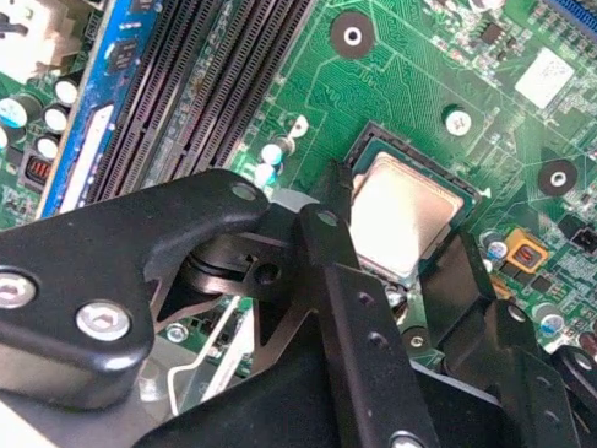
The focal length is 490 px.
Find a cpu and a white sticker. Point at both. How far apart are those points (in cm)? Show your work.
Cpu: at (402, 214), depth ≈ 14.9 cm
White sticker: at (543, 79), depth ≈ 13.5 cm
Gap in the image plane ≈ 5.3 cm
Depth gap = 14.9 - 13.5 = 1.4 cm
Distance = √(gap in the image plane² + depth gap²) = √(5.3² + 1.4²) = 5.5 cm
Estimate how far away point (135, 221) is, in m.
0.085
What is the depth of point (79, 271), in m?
0.070
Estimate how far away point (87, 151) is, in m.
0.125
